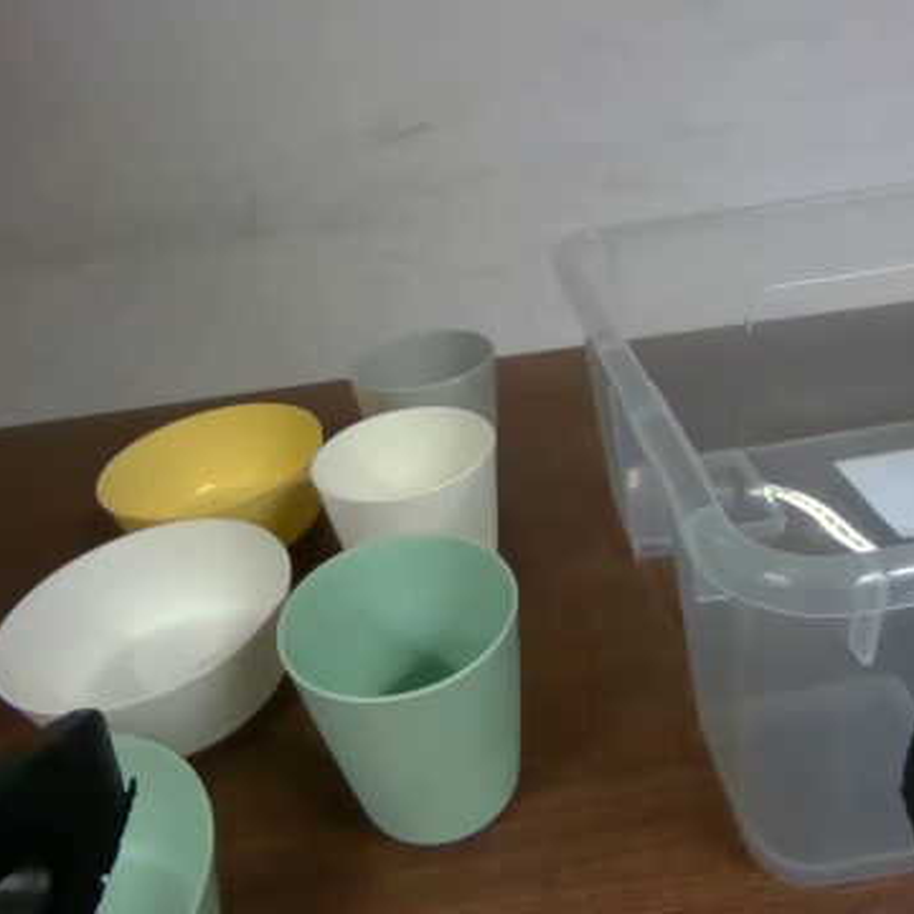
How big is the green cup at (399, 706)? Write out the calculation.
Physical span ≈ 9.8 cm
Endpoints: (395, 540), (403, 842)
Apparent span = sqrt((403 - 395)^2 + (842 - 540)^2) = 302 px
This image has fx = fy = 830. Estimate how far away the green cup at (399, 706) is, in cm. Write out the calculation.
Distance = focal length * physical span / apparent span = 830 * 9.8 / 302 = 26.9 cm
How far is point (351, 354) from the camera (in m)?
0.611
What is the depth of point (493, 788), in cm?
26.4
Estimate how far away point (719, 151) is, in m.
0.554
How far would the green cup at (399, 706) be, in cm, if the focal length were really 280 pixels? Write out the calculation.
Distance = focal length * physical span / apparent span = 280 * 9.8 / 302 = 9.1 cm
